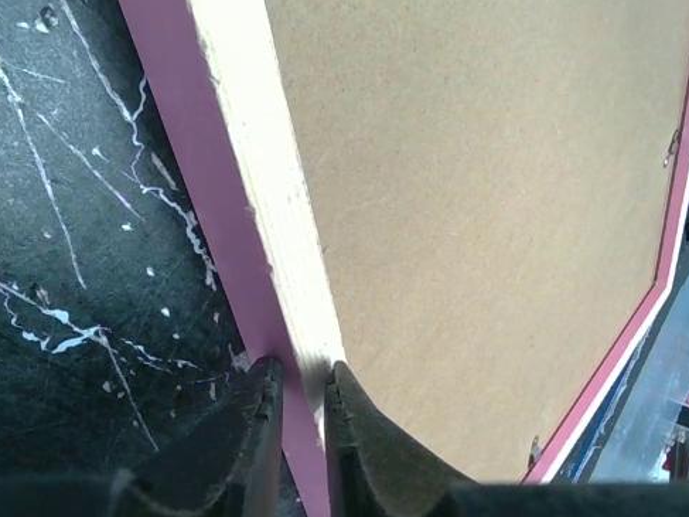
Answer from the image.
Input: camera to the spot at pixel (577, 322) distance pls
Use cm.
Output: 33.2
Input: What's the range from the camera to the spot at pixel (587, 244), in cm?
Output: 30.9
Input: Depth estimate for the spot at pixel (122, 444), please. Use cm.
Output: 12.9
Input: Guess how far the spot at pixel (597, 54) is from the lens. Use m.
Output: 0.254
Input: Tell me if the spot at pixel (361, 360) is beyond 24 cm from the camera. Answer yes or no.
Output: No.
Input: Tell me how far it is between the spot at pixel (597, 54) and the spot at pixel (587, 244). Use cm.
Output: 9.4
